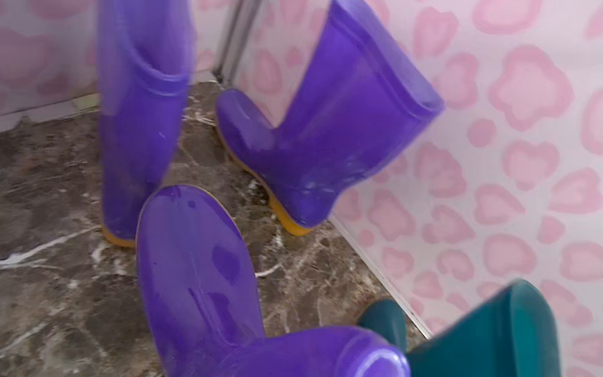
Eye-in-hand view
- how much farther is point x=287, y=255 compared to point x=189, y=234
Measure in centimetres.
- 23.2 cm
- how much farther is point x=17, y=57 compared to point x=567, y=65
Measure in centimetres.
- 6.8 cm
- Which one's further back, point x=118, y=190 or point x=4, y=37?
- point x=4, y=37
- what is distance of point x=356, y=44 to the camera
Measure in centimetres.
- 37.6 cm
